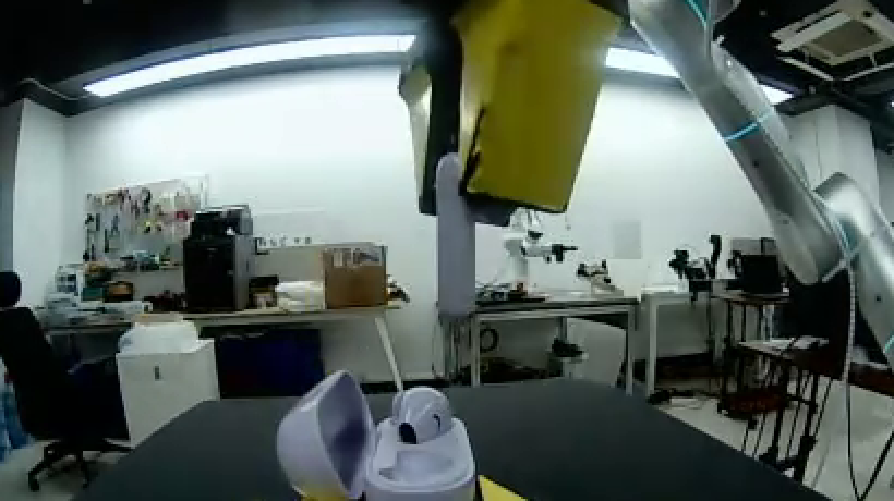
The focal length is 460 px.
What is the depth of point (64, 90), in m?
2.521
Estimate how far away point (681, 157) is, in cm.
319.2
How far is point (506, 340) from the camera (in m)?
3.241
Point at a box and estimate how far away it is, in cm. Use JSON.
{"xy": [356, 266], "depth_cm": 251.2}
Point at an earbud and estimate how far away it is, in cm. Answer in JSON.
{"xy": [424, 414], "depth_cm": 11.1}
